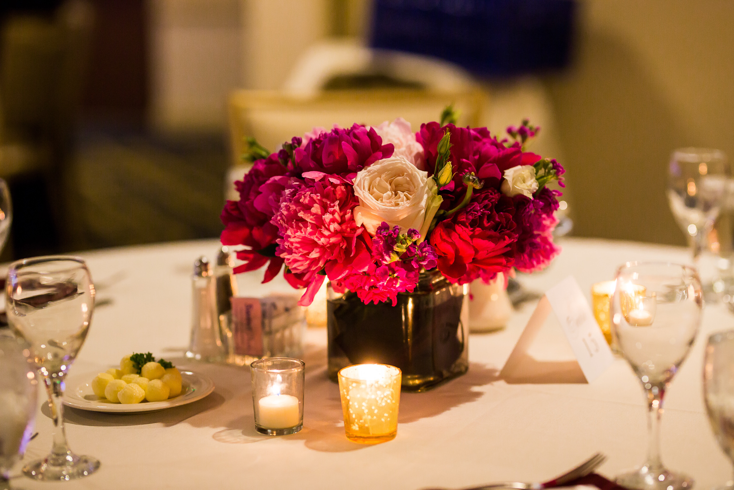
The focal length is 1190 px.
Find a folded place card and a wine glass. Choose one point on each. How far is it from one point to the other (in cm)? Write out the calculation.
Folded place card: at (572, 332), depth ≈ 126.2 cm
Wine glass: at (54, 342), depth ≈ 105.3 cm
Difference across the image ≈ 49.6 cm
Depth difference = 126.2 - 105.3 = 20.9 cm
Straight-line distance = √(difference across the image² + depth difference²) = √(49.6² + 20.9²) = 53.8 cm
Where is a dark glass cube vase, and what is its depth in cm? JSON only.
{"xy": [405, 333], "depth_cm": 121.7}
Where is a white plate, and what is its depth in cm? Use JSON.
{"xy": [96, 403], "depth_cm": 115.3}
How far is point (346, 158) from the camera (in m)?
1.177
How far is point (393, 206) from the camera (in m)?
1.123
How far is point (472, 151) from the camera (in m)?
1.197
